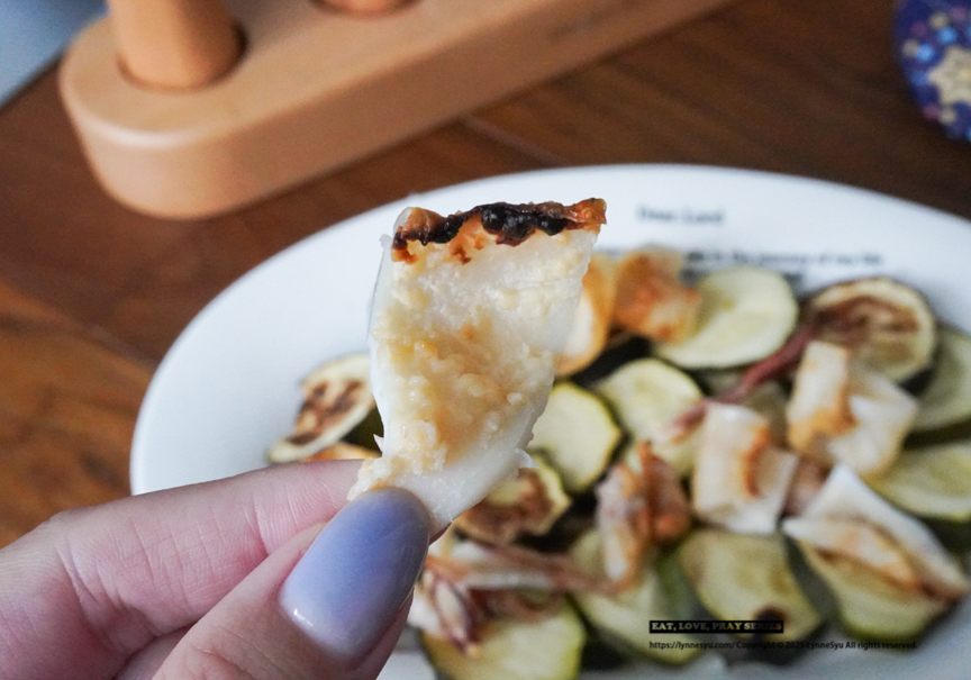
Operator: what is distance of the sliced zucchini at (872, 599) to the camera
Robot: about 25.0 cm
